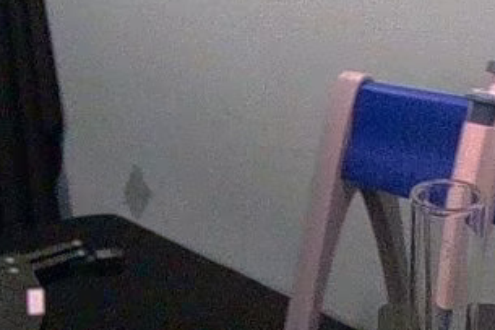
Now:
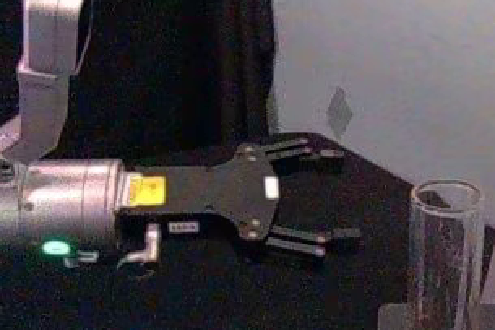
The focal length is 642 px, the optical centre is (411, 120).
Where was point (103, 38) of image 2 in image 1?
out of view
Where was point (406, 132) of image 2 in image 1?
[206, 213]
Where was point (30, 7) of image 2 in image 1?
out of view
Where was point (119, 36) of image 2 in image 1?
out of view
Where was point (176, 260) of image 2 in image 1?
out of view
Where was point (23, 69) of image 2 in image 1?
out of view
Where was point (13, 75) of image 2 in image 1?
out of view
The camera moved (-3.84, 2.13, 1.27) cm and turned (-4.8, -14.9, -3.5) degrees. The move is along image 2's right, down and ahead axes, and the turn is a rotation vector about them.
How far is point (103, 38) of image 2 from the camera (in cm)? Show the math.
In image 1: out of view, so can't triangulate
Estimated depth ≈ 95.7 cm
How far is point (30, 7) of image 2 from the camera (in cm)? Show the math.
In image 1: out of view, so can't triangulate
Estimated depth ≈ 29.8 cm
